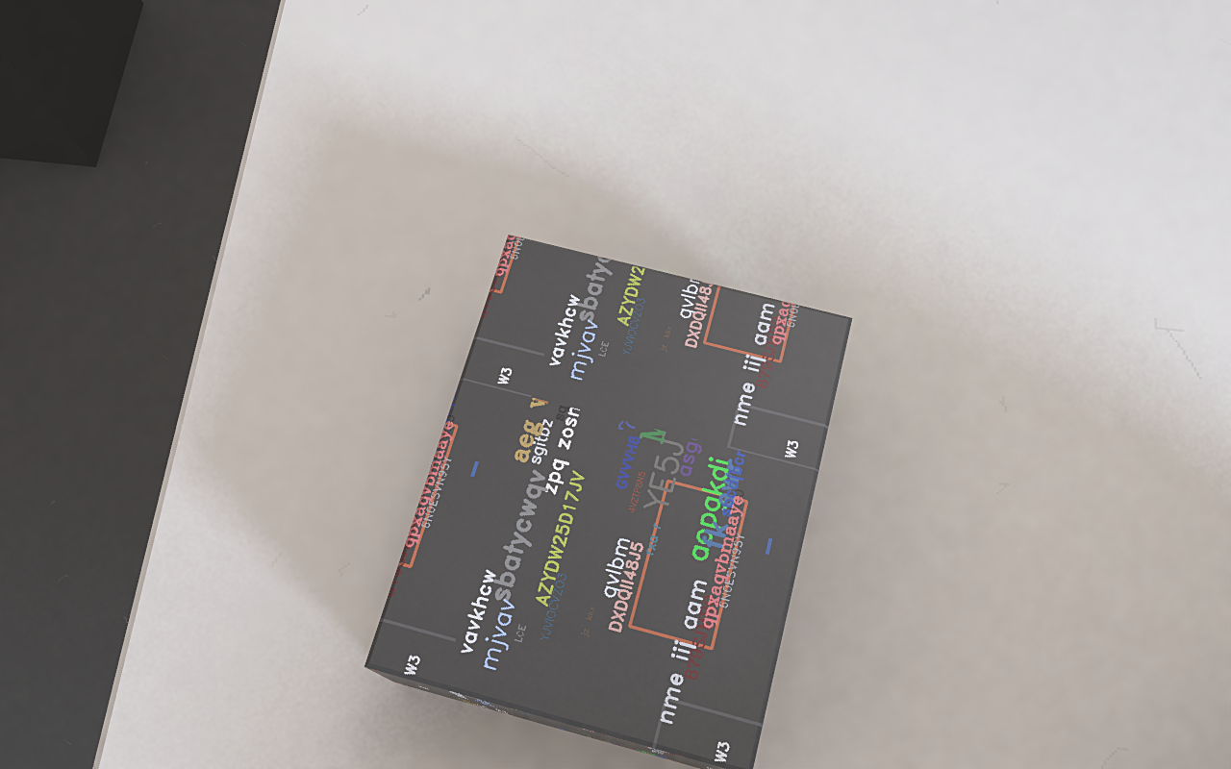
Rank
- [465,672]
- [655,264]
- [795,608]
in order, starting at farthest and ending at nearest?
[655,264] → [795,608] → [465,672]

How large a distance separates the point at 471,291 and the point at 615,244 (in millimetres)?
33

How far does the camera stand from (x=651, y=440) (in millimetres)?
210

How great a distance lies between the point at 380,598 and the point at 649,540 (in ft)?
0.20

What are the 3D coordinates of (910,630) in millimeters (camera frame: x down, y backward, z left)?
(48, -229, -57)

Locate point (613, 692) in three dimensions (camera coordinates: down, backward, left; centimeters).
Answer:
(5.1, -19.6, 0.0)

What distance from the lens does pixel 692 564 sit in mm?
203

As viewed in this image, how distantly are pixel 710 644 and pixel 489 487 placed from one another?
4.7 cm

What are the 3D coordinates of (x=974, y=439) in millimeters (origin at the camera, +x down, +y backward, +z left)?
(11, -242, -74)

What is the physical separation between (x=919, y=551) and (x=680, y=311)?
0.07 meters

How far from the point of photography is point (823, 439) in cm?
21.1

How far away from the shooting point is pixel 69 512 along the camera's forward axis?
3.961 feet

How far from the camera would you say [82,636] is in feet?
3.83

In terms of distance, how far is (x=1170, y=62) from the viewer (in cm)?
27.1

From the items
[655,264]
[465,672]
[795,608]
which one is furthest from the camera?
[655,264]

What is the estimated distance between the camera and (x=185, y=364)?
49.62 inches

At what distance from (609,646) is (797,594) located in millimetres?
50

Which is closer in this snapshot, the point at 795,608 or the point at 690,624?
the point at 690,624

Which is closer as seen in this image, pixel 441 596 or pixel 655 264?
pixel 441 596

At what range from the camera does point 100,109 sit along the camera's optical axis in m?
1.33

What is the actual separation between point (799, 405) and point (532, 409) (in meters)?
0.05

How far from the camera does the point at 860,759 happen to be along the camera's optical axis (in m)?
0.22

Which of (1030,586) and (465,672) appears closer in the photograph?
(465,672)
